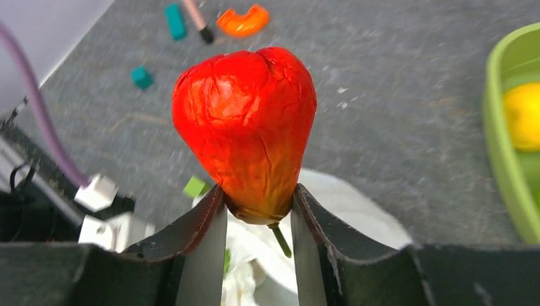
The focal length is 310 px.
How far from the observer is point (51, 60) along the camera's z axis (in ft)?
1.977

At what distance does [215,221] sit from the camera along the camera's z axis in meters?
0.101

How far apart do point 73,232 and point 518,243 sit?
22.56 inches

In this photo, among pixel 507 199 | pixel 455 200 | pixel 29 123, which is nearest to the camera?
pixel 507 199

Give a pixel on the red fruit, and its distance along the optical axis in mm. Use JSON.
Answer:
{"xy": [247, 125], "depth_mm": 104}

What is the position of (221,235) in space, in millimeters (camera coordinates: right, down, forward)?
(-18, 32, 115)

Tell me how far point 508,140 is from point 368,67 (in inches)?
8.13

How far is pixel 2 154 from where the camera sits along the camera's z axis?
1.767 ft

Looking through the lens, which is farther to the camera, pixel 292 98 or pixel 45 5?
pixel 45 5

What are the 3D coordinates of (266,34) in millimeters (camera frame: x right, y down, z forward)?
(-5, -198, 507)

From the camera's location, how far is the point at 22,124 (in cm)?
55.9

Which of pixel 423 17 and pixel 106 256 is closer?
pixel 106 256

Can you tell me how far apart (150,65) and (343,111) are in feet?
1.136

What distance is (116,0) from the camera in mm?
611

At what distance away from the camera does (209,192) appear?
5.05 inches

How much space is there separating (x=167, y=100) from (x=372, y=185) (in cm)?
34.8

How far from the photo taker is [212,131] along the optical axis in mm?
106

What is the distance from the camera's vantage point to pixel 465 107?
404 mm
